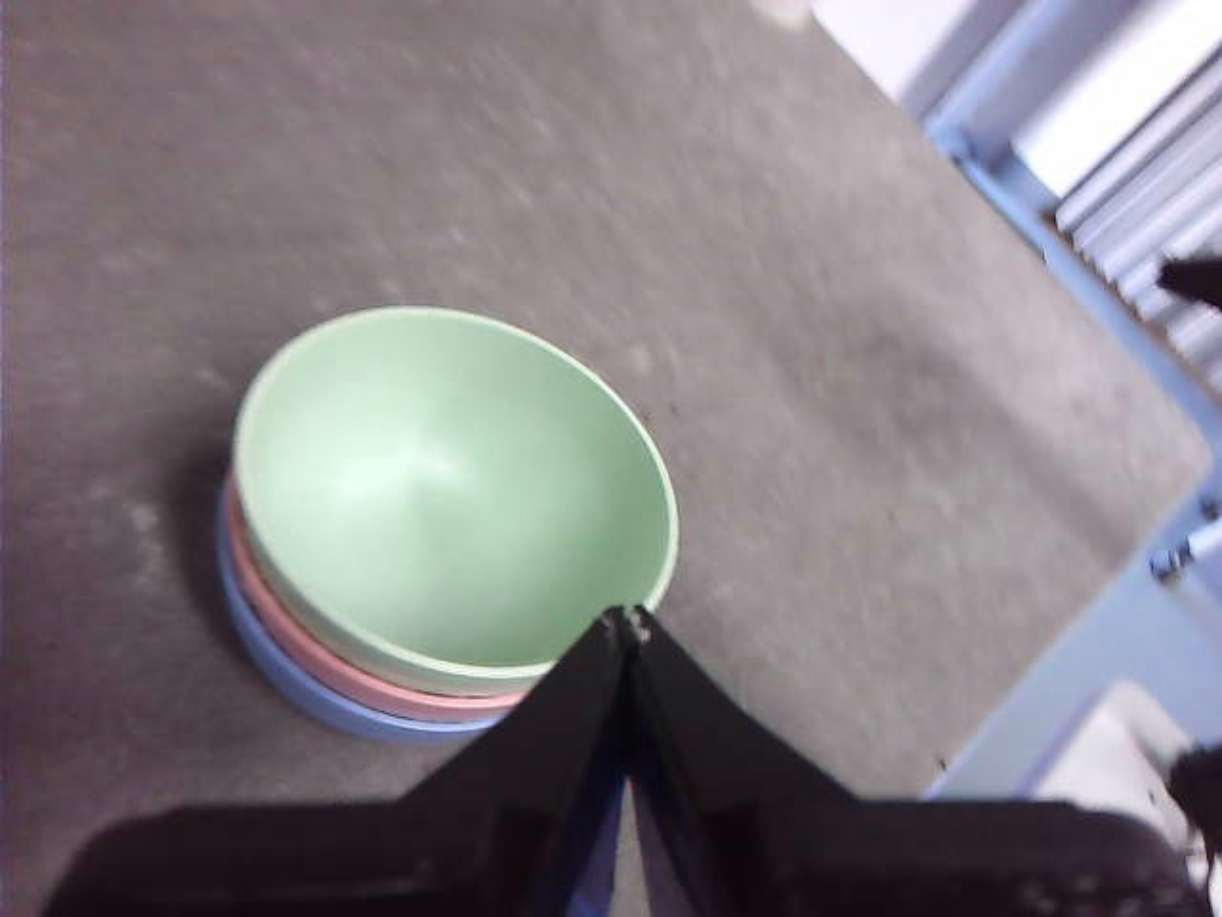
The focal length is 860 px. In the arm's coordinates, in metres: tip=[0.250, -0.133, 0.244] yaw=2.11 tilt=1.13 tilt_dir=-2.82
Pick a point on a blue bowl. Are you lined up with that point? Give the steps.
Blue bowl: pixel (325, 703)
Going straight down, the gripper lands: below the image
Error right in the image: about -0.028 m
Error up in the image: about 0.061 m
Image right, in the arm's axes = (cos(yaw), sin(yaw)) = (cos(2.11), sin(2.11)) = (-0.513, 0.858)
Image up, in the arm's axes = (-sin(yaw), cos(yaw)) = (-0.858, -0.513)
Move = error right * image right + error up * image up = -0.028 * (-0.513, 0.858) + 0.061 * (-0.858, -0.513) = (-0.038, -0.055) m
Goal = tip + move = (0.250, -0.133) + (-0.038, -0.055) = (0.212, -0.188) m
Length of the move = sqrt((-0.038)^2 + (-0.055)^2) = 0.067 m
Lined up (within 0.02 m)? 0.067 >= 0.02, so no
